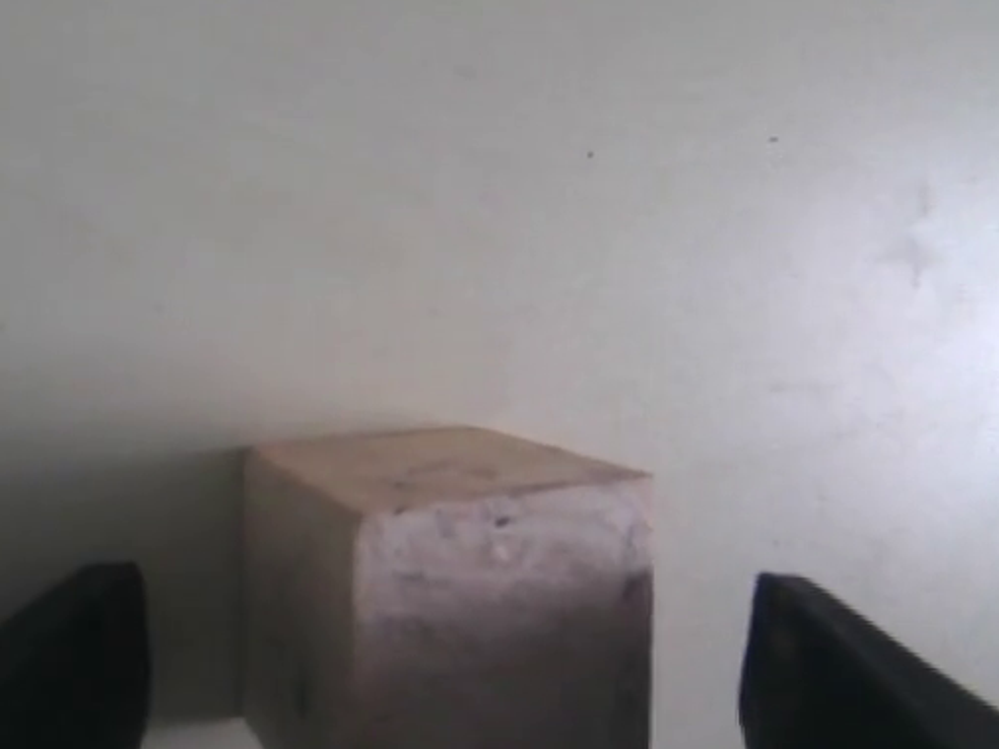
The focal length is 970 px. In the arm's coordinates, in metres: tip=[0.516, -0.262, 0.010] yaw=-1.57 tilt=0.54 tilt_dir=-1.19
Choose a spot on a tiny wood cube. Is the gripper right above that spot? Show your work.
Tiny wood cube: at (448, 582)
Going straight down, the gripper lands at: (460, 640)
Gap right in the picture ≈ -0.008 m
Gap up in the picture ≈ 0.012 m
Picture right, in the arm's axes = (cos(yaw), sin(yaw)) = (cos(-1.57), sin(-1.57)) = (0.001, -1.000)
Picture up, in the arm's axes = (-sin(yaw), cos(yaw)) = (1.000, 0.001)
Move = gap right × picture right + gap up × picture up = -0.008 × (0.001, -1.000) + 0.012 × (1.000, 0.001) = (0.012, 0.008) m
Goal = tip + move = (0.516, -0.262) + (0.012, 0.008) = (0.528, -0.254) m
Length of the move = √(0.012² + 0.008²) = 0.014 m
Lined up (within 0.02 m)? 0.014 < 0.02, so yes
